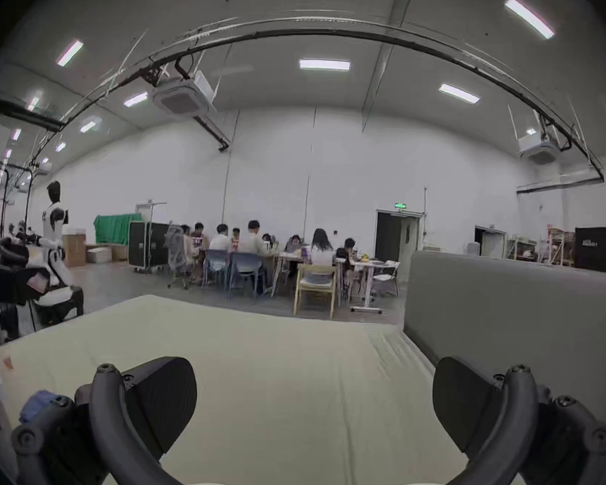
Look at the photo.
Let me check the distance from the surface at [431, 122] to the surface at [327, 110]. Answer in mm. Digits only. 3605
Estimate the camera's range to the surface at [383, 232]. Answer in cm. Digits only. 643.4
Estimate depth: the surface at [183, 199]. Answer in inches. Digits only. 253.6
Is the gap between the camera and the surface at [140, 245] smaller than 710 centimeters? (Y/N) Y
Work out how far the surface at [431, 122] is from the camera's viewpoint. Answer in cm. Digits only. 571.2
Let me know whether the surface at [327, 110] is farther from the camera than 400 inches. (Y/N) N
